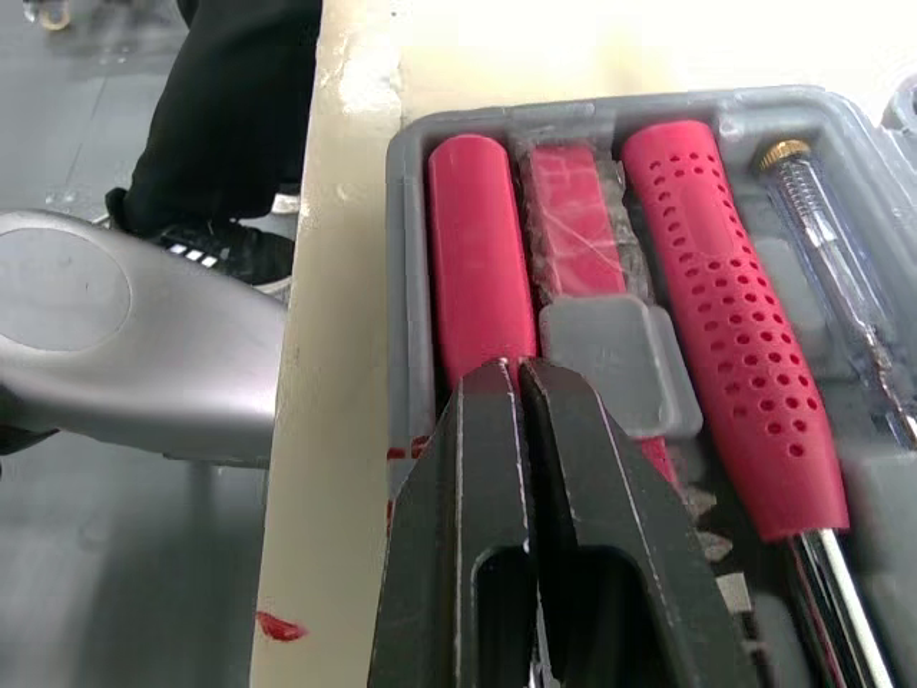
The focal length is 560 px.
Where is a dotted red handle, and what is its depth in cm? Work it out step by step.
Location: (717, 330)
Endpoints: (684, 349), (784, 314)
Size in pixels = √((784 - 684)² + (349 - 314)²) = 106 px
Real size ≈ 2.0 cm
Depth = focal length · real size / size in pixels = 560 · 2.0 / 106 = 10.6 cm
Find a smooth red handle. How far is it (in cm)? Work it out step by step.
Location: (480, 244)
Endpoints: (433, 265), (523, 252)
Size in pixels = √((523 - 433)² + (265 - 252)²) = 91 px
Real size ≈ 1.9 cm
Depth = focal length · real size / size in pixels = 560 · 1.9 / 91 = 11.7 cm
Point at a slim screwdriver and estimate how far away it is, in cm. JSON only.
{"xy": [831, 274], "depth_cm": 11.5}
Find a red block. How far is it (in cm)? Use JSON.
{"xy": [573, 237], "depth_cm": 11.7}
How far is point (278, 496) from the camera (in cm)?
11.2
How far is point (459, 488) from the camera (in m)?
0.063
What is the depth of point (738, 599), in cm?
8.8
